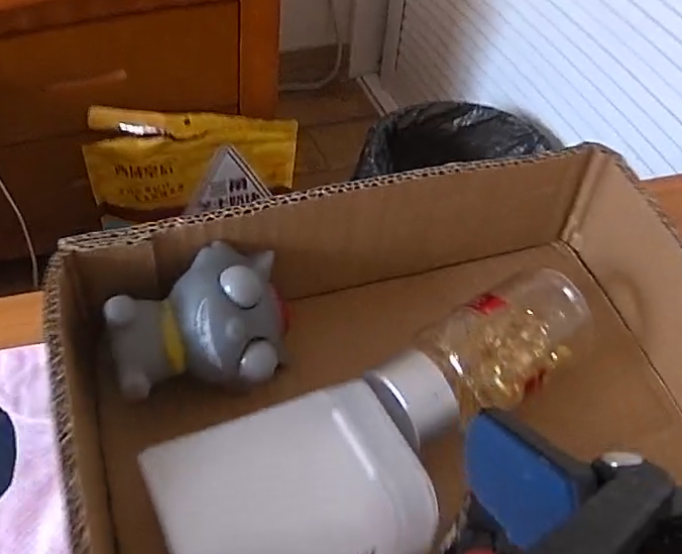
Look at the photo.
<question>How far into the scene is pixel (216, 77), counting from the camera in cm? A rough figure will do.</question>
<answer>86 centimeters.</answer>
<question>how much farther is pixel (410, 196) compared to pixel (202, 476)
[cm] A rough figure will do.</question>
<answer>9 centimeters.</answer>
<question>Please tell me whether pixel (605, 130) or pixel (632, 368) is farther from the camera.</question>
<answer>Pixel (605, 130).</answer>
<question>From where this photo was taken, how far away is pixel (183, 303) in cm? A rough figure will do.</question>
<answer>28 centimeters.</answer>
